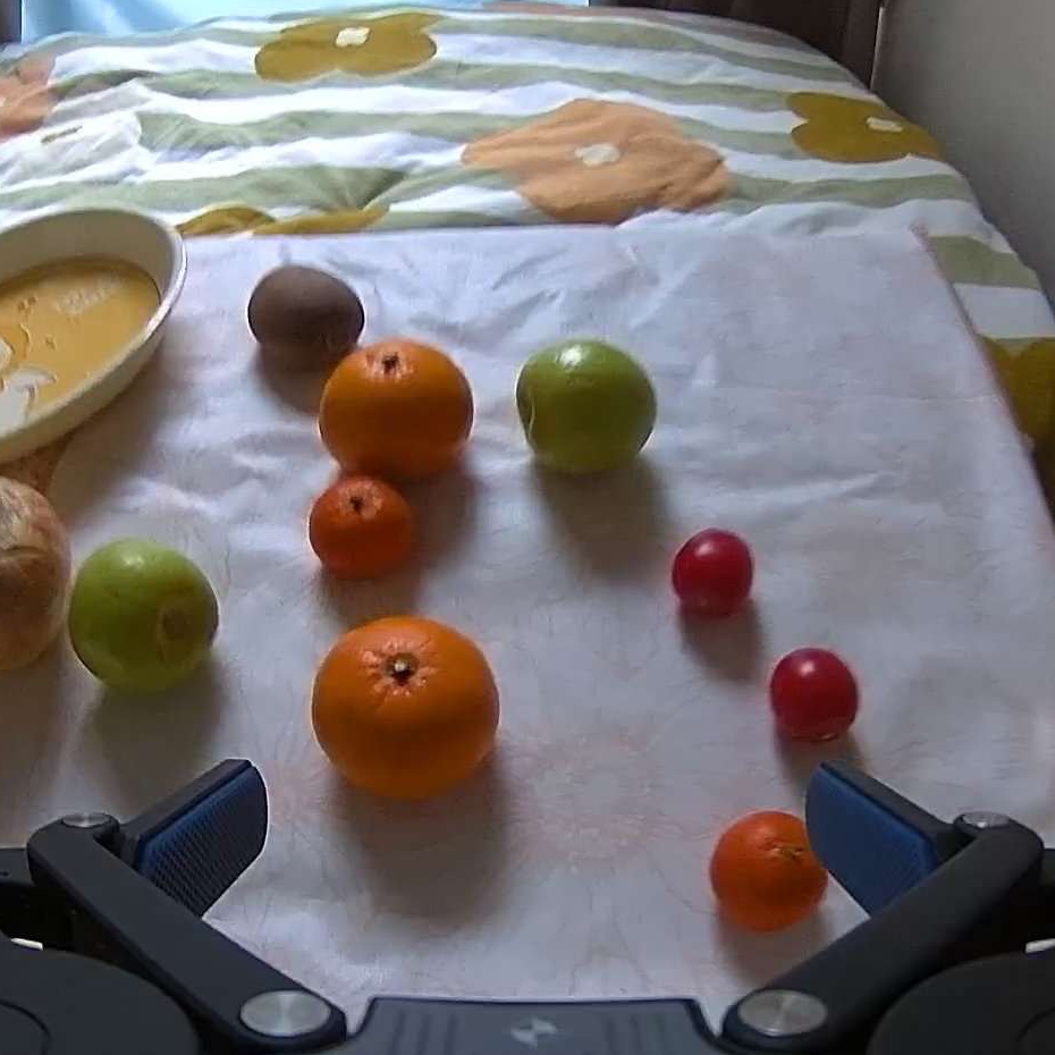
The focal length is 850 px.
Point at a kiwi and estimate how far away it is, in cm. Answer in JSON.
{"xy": [305, 317], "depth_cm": 35.8}
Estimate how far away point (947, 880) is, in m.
0.074
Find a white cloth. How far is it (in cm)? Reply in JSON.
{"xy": [804, 348], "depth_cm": 39.7}
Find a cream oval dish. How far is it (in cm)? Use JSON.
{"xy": [22, 354], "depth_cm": 37.7}
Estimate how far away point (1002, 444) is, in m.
0.357
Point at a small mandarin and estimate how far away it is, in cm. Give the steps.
Pixel: (362, 524)
Endpoints: (307, 535), (415, 519)
Size in pixels = √((415 − 307)² + (535 − 519)²) = 109 px
Actual size ≈ 4.0 cm
Distance = focal length × actual size ÷ size in pixels = 850 × 4.0 ÷ 109 = 31.2 cm
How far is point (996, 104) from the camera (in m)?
0.935
